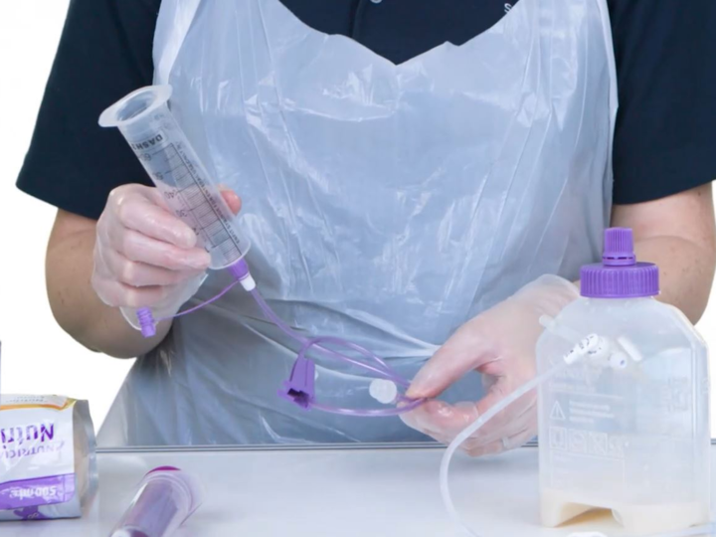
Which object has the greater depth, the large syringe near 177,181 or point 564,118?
Point 564,118 lies farther out.
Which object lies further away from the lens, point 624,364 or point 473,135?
point 473,135
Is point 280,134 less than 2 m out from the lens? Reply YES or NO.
YES
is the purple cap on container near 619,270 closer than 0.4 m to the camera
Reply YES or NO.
NO
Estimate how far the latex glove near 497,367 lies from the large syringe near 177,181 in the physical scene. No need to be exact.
The distance is about 0.26 m.
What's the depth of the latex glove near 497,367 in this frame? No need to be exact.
It's roughly 1.14 m from the lens.
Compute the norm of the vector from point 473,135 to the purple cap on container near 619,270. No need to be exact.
Best guess: 0.37 m.
